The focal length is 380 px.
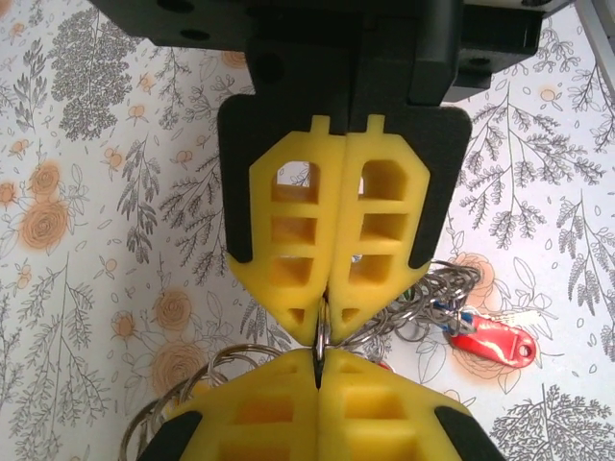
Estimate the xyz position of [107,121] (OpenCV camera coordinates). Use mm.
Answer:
(-177, -96, 324)

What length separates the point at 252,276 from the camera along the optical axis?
0.092 m

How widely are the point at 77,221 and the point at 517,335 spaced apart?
0.325 meters

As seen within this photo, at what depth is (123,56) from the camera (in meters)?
0.343

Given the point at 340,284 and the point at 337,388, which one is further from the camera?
the point at 340,284

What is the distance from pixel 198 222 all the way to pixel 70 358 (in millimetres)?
132

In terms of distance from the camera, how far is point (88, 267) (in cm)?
28.4

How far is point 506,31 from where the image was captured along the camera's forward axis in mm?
92

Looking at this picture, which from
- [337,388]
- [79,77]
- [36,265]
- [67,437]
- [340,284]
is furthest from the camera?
[79,77]

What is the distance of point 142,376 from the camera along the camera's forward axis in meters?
0.251

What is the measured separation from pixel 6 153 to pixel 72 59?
10.7cm

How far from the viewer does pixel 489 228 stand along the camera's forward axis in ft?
0.778

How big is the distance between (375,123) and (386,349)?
18.2cm

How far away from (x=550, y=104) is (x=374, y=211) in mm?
240

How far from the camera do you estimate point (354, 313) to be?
10.0 centimetres

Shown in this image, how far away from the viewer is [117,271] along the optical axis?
27.8 centimetres

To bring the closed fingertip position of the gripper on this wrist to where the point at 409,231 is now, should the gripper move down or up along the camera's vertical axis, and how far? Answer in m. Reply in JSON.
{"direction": "up", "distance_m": 0.034}

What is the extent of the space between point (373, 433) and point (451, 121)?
0.197ft

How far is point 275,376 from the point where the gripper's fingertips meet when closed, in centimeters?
2.0

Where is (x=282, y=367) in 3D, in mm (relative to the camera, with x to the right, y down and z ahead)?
(-6, 30, 81)

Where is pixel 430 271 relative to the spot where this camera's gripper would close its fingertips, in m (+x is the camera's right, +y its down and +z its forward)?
(0.072, -0.010, 0.137)

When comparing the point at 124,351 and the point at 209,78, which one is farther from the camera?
the point at 209,78

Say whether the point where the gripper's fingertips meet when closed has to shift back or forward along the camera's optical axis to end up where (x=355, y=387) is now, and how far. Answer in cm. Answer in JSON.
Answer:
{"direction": "back", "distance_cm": 2.3}

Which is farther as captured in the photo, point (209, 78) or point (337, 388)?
point (209, 78)

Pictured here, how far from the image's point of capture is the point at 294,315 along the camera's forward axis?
0.099 metres

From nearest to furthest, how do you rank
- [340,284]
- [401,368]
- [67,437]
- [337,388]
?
[337,388] → [340,284] → [401,368] → [67,437]

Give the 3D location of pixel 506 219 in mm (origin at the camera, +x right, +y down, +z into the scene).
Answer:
(125, -7, 237)
